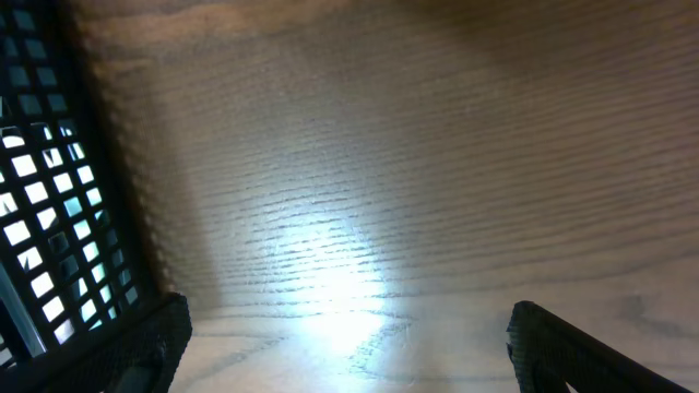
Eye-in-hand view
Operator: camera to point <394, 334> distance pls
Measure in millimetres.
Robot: 229
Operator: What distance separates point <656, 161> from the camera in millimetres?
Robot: 181
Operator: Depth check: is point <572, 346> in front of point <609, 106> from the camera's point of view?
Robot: yes
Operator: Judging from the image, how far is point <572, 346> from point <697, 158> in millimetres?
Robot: 179
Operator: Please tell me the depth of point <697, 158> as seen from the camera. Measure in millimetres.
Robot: 179
